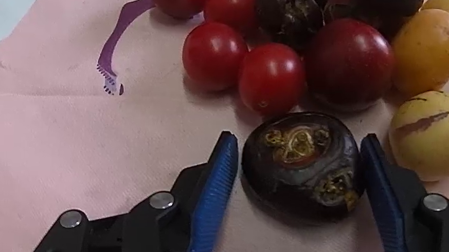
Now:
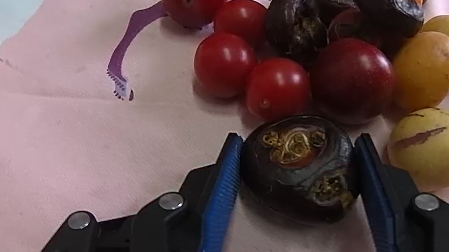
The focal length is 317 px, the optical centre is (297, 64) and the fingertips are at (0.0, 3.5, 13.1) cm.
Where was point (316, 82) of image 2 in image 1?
[310, 67]
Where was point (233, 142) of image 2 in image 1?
[226, 141]
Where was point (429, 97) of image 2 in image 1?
[431, 79]
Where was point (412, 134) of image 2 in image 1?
[414, 120]
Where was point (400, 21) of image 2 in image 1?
out of view
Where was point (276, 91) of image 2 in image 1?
[270, 81]
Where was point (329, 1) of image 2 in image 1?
out of view
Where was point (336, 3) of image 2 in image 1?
out of view
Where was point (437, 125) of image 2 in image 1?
[441, 110]
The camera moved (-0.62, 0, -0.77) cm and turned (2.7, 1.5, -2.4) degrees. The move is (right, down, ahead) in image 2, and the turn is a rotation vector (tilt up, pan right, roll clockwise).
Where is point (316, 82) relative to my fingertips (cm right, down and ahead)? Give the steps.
Match in image 1: (310, 67)
Lens distortion: small
Corrected for the turn = (310, 67) rotated by (-2.7, -1.5, 2.4) degrees = (301, 82)
Disparity in x = 301 − 316 = -15 px
Pixels from centre = 301 − 297 = 4 px
Depth = (focal length × move right − pixels from centre × move ahead) ÷ disparity = (317 × (-0.62) − 4 × (-0.77)) ÷ (-15) = (-196.54 − (-3.08)) ÷ (-15) = -193.46 ÷ (-15) = 12.9 cm
Right of the camera = (x − centre x) × depth ÷ focal length = (316 − 297) × 12.9 ÷ 317 = 0.8 cm
Down from the camera = (y − centre y) × depth ÷ focal length = (82 − 64) × 12.9 ÷ 317 = 0.7 cm
From the fingertips = (right, down, depth) − fingertips = (0.8, 0.7, 12.9) − (0.0, 3.5, 13.1) = (0.8, -2.8, -0.2) cm
Would the fingertips close on that exact spot? no
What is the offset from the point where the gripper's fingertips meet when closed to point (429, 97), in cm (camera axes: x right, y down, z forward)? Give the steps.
Match in image 1: (431, 79)
Lens distortion: too large to triangulate
Estimated depth ≈ 14.0 cm
Right of the camera ≈ 6.2 cm
Down from the camera ≈ 1.6 cm
From the fingertips = (right, down, depth) − fingertips = (6.2, 1.6, 14.0) − (0.0, 3.5, 13.1) = (6.2, -1.9, 0.9) cm
Would the fingertips close on that exact spot? no
